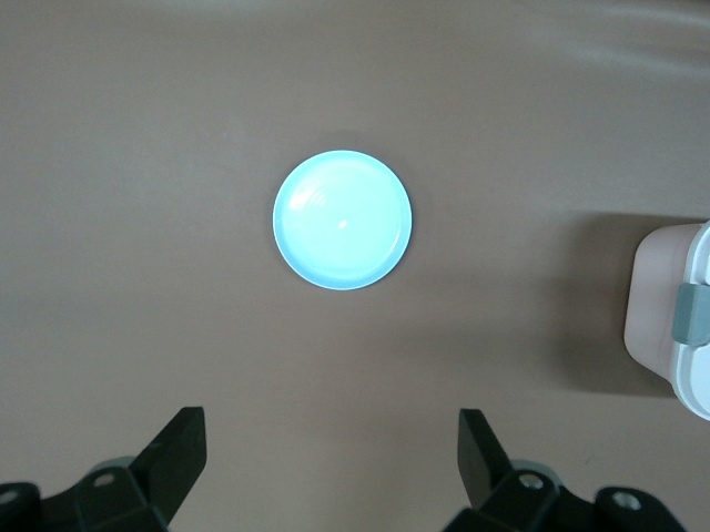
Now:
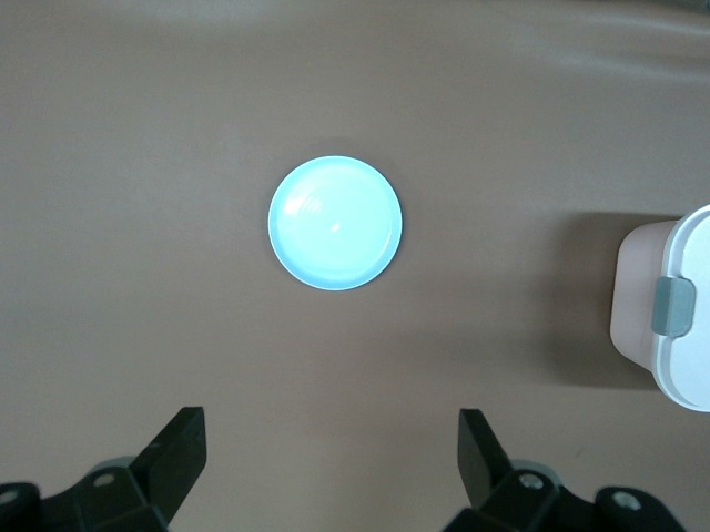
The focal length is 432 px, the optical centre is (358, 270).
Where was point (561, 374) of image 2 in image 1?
[572, 379]
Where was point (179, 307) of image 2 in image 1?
[179, 304]
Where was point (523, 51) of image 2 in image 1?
[541, 43]
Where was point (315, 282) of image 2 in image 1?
[321, 280]
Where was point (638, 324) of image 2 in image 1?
[655, 330]
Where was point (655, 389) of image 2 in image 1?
[671, 398]
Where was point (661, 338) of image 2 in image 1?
[682, 347]
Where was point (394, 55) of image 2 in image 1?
[406, 46]
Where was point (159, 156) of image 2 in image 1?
[160, 148]
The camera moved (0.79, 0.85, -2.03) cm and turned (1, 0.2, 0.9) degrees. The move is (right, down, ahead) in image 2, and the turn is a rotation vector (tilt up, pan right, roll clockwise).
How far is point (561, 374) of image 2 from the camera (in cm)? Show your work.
Same point in image 1: (572, 379)
Lens distortion: small
Corrected for the turn = (572, 379) rotated by (-1, -0.2, -0.9) degrees = (573, 383)
Disparity in x = 573 − 561 = 12 px
Pixels from centre = 573 − 358 = 215 px
Depth = (focal length × move right − pixels from centre × move ahead) ÷ disparity = (432 × 0.79 − 215 × (-2.03)) ÷ 12 = (341.28 − (-436.45)) ÷ 12 = 777.73 ÷ 12 = 64.8 cm
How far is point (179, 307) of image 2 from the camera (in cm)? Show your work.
Same point in image 1: (179, 304)
Lens distortion: small
Corrected for the turn = (179, 304) rotated by (-1, -0.2, -0.9) degrees = (178, 314)
Disparity in y = 314 − 307 = 7 px, too small to triangulate
Depth ≈ 62.6 cm
